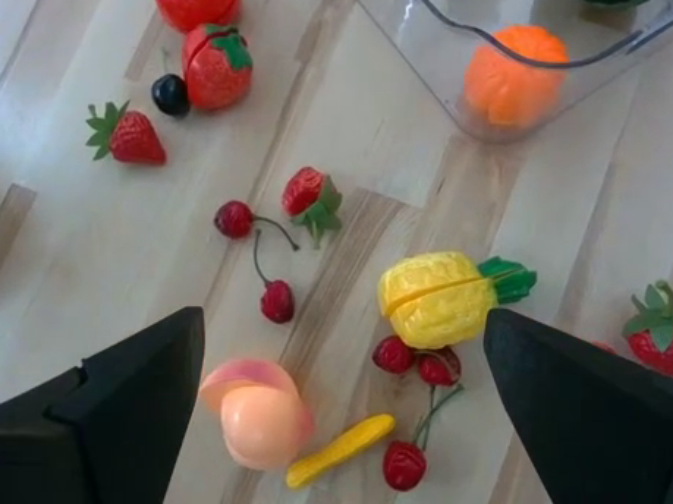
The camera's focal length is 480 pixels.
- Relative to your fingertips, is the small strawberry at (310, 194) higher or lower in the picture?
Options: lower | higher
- higher
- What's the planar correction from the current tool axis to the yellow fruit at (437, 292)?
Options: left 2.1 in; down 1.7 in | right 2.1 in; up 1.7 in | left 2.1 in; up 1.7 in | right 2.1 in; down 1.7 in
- right 2.1 in; down 1.7 in
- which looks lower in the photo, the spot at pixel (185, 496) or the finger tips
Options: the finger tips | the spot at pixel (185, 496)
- the spot at pixel (185, 496)
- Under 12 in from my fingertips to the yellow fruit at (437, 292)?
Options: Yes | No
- Yes
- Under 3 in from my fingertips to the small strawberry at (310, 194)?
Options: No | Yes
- No
